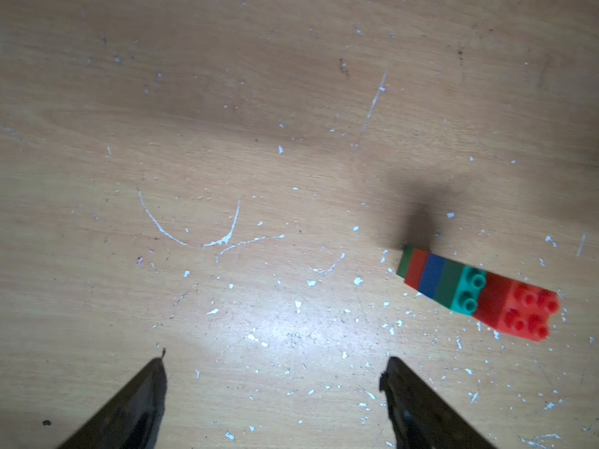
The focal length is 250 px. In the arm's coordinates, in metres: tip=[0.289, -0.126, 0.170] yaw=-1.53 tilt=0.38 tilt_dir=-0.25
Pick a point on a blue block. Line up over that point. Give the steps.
Blue block: at (434, 264)
Going straight down, the gripper lands at: (249, 260)
Error right in the picture: about 0.143 m
Error up in the picture: about 0.009 m
Picture right, in the arm's axes = (cos(yaw), sin(yaw)) = (cos(-1.53), sin(-1.53)) = (0.041, -0.999)
Picture up, in the arm's axes = (-sin(yaw), cos(yaw)) = (0.999, 0.041)
Move = error right * picture right + error up * picture up = 0.143 * (0.041, -0.999) + 0.009 * (0.999, 0.041) = (0.015, -0.142) m
New position = tip + move = (0.289, -0.126) + (0.015, -0.142) = (0.304, -0.268) m
Distance to move = sqrt(0.015^2 + (-0.142)^2) = 0.143 m
Lined up to begin with (within 0.02 m)? 0.143 >= 0.02, so no
